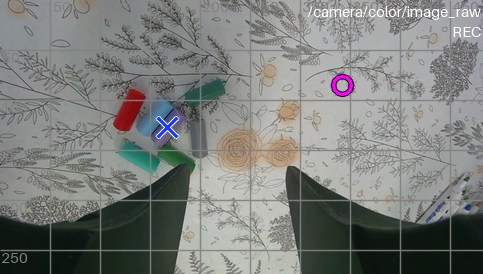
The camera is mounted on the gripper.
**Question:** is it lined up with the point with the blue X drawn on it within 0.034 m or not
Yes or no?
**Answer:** no

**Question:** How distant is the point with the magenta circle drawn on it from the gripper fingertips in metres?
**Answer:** 0.134 m

